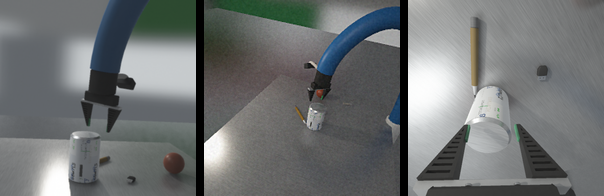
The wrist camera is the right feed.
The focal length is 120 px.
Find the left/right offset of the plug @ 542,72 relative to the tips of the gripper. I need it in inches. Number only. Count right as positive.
3.7
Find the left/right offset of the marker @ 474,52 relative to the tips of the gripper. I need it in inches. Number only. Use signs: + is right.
-1.2
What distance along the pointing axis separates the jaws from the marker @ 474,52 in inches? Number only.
4.4
